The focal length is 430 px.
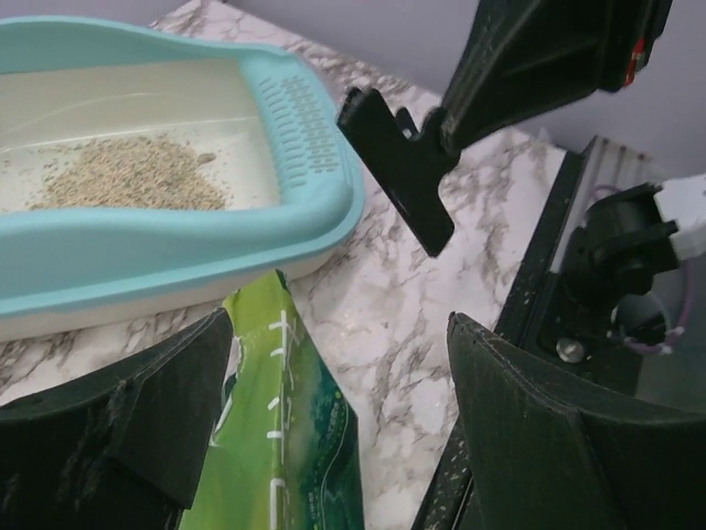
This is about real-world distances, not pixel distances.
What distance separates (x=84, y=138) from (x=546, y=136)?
2.216 ft

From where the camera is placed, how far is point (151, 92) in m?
0.548

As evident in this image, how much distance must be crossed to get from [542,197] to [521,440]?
0.586 m

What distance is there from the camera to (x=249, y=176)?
562 mm

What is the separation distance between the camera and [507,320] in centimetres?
49.5

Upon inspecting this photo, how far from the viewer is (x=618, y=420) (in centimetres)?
6.0

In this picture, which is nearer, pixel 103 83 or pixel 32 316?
pixel 32 316

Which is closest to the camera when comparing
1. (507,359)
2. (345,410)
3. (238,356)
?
(507,359)

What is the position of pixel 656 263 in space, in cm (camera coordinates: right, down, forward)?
(28.5, -0.7, 40.5)

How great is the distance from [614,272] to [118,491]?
1.499 feet

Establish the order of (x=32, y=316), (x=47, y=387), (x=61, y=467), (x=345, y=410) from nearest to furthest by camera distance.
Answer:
(x=61, y=467) → (x=345, y=410) → (x=32, y=316) → (x=47, y=387)

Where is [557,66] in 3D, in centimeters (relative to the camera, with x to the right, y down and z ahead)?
(9.0, -9.1, 19.1)

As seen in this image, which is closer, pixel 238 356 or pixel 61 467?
pixel 61 467

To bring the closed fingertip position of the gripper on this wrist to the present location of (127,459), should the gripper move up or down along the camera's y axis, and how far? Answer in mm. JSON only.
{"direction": "down", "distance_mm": 19}

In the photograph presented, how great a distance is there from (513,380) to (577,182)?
0.635m

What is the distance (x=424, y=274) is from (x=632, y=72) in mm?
339

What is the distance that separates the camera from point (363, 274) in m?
0.505

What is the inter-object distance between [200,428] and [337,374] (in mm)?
323

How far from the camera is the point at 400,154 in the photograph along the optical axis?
6.97 inches

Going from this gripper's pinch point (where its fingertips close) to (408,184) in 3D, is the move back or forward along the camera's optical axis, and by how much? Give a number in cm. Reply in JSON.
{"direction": "forward", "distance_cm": 3.8}

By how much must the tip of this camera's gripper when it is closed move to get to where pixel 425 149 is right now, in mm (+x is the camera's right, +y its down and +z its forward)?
(36, -70, 36)

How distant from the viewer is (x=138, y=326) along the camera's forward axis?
1.445ft

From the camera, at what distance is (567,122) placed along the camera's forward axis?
0.680 m

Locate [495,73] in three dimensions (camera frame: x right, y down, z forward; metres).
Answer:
(0.057, -0.081, 0.176)

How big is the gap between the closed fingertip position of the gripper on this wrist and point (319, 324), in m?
0.320

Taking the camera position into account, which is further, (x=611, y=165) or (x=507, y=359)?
(x=611, y=165)

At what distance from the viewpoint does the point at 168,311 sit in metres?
0.452
